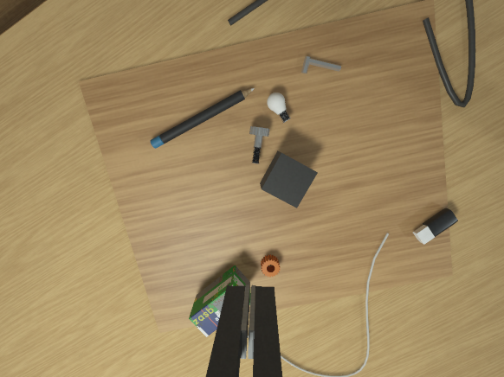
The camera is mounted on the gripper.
Operator: How far sideways must you move the gripper to be aligned with the spot at pixel [174, 220]? Tell me briefly.
Robot: It's 0.110 m to the left.
Operator: How far does the hand need to go straight ahead to be even with the bulb? Tell me briefly.
Robot: Around 0.255 m to go.
Operator: State whether the box at [214, 300] appears left or right of the gripper. Tell me briefly.
Robot: left
